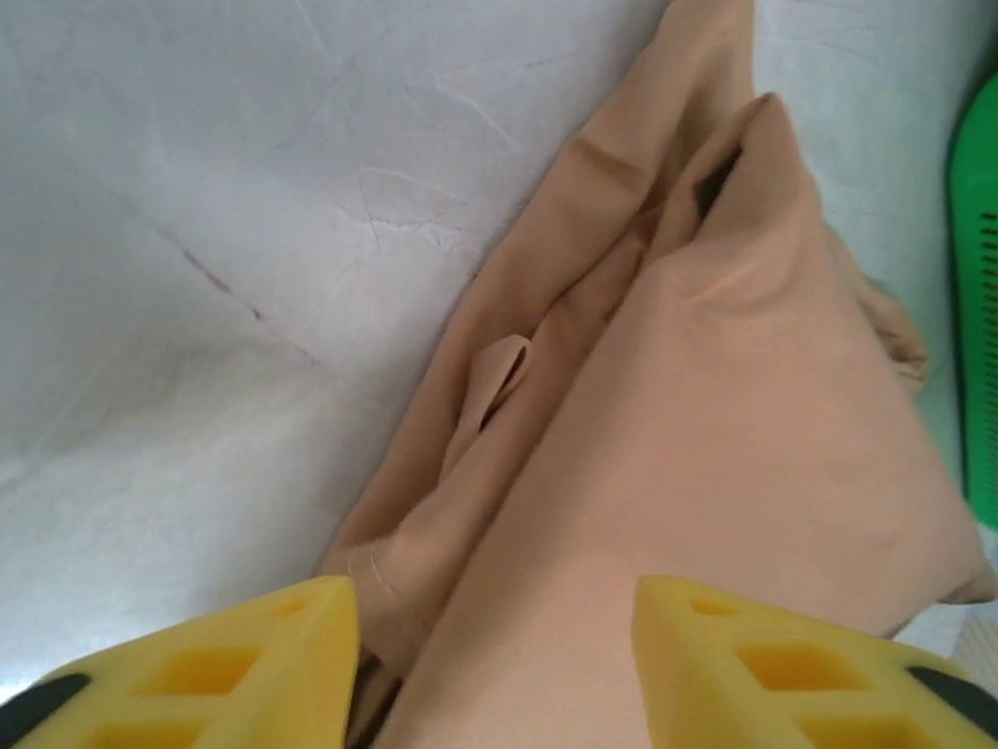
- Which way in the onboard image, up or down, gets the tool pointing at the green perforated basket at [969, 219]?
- Up.
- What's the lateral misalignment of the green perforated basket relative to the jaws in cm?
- Right by 19.0 cm.
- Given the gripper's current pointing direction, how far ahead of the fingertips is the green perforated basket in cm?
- About 17.5 cm.
